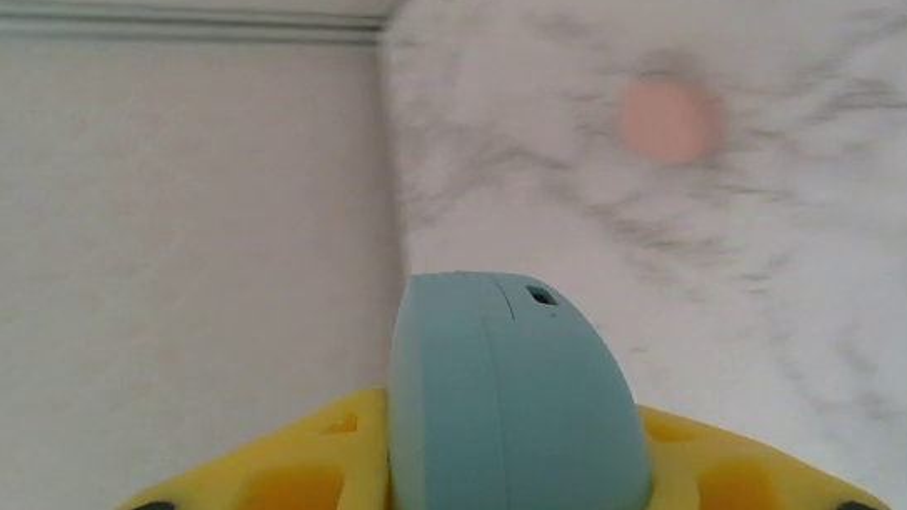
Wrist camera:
toward the teal case at (517,444), the camera-relative depth direction for the pale pink earbud: closer
If the pale pink earbud were picked up and set down at the teal case at (517,444), it would have traveled across the image to the left.
Toward the pale pink earbud, the teal case at (517,444) must move in the image in this vertical direction: up.
